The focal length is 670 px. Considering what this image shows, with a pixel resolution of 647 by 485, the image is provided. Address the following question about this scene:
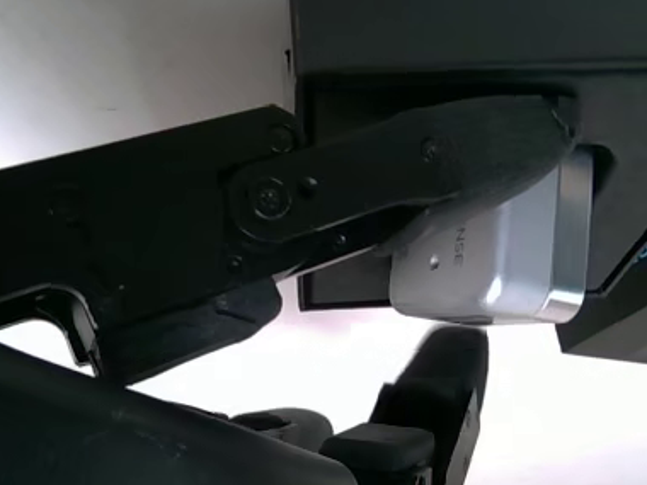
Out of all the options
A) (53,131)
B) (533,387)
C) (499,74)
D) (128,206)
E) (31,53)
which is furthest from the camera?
(533,387)

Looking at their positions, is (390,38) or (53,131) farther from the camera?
(53,131)

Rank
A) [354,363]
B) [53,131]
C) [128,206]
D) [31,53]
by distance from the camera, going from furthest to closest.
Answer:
[354,363] > [53,131] > [31,53] > [128,206]

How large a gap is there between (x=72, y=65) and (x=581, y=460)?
535mm

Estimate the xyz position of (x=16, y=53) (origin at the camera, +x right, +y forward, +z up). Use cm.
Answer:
(-6.9, 15.1, 4.2)

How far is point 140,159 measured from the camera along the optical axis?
8.4 centimetres

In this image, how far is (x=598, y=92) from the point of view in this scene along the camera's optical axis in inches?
4.71

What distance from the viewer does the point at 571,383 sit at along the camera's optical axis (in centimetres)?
37.6

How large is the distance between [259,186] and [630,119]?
0.076 metres

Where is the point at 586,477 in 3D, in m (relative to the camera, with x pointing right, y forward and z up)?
(0.247, 0.615, -0.220)

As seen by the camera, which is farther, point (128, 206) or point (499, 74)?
point (499, 74)

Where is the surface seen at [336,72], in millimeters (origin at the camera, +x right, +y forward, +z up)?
(2, 112, 28)

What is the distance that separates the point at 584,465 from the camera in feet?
1.867

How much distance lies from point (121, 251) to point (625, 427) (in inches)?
18.91

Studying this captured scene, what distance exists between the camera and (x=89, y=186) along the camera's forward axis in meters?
0.080

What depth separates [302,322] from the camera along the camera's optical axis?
27.9cm

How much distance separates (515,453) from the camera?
20.30 inches

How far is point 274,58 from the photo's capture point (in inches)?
6.17

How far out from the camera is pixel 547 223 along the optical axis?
12.9 centimetres

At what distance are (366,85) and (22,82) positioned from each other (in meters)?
0.091

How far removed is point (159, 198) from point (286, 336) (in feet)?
0.688

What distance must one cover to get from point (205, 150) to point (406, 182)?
3.0cm
